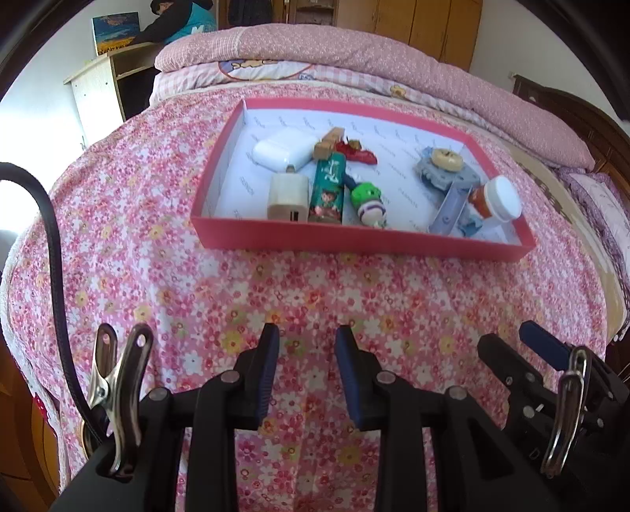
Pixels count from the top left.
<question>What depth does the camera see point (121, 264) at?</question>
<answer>Depth: 139 mm.</answer>
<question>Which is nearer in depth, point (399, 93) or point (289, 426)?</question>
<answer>I'd say point (289, 426).</answer>
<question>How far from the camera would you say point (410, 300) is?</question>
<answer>Approximately 143 mm.</answer>
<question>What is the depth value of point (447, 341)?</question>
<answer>I'd say 133 mm.</answer>
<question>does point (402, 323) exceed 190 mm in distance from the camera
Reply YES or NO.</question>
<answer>NO</answer>
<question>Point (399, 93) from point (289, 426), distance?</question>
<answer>~793 mm</answer>
